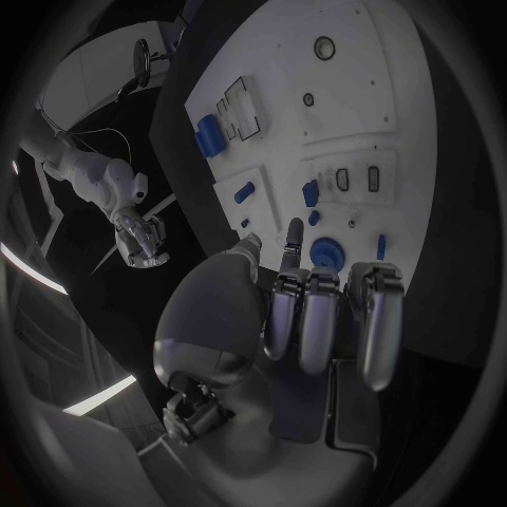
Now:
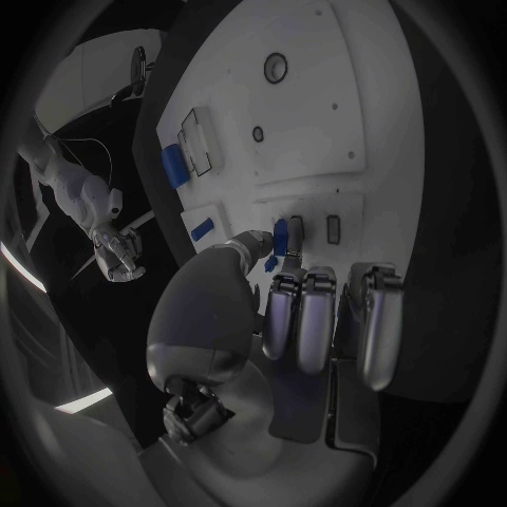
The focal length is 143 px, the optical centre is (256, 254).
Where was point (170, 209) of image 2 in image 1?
[197, 187]
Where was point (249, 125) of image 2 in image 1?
[300, 91]
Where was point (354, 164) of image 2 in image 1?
[388, 126]
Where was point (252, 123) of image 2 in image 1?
[303, 90]
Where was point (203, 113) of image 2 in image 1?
[249, 82]
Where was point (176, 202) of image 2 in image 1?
[207, 176]
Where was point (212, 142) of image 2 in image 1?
[259, 107]
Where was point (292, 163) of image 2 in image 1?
[339, 124]
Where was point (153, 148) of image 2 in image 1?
[180, 126]
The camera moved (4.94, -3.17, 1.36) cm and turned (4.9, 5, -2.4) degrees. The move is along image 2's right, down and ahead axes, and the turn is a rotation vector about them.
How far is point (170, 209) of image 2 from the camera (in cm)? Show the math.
In image 1: (197, 187)
Lens distortion: too large to triangulate
Estimated depth ≈ 36.4 cm
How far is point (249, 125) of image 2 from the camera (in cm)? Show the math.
In image 1: (300, 91)
Lens distortion: too large to triangulate
Estimated depth ≈ 11.7 cm
